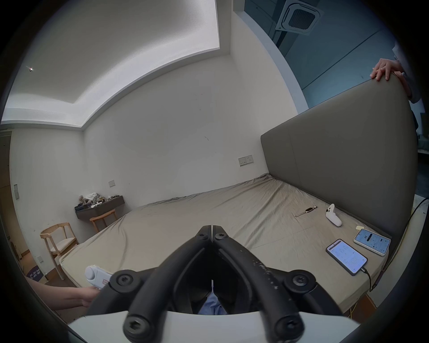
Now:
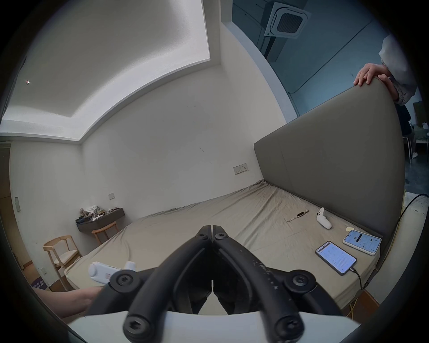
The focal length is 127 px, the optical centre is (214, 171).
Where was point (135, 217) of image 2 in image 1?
[135, 205]
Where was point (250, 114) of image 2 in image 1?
[259, 105]
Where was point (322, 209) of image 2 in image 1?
[332, 205]
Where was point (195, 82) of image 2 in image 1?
[202, 70]
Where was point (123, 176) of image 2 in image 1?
[125, 163]
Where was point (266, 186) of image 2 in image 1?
[272, 179]
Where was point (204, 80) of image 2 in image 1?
[212, 68]
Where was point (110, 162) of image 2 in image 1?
[112, 149]
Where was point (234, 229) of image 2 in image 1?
[238, 222]
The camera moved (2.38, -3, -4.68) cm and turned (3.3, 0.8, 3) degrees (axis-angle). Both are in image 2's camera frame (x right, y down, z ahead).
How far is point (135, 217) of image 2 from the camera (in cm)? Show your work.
In image 1: (135, 205)
Lens distortion: too large to triangulate
Depth ≈ 172.7 cm
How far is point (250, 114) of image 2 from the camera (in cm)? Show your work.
In image 1: (259, 105)
Lens distortion: too large to triangulate
Depth ≈ 132.2 cm
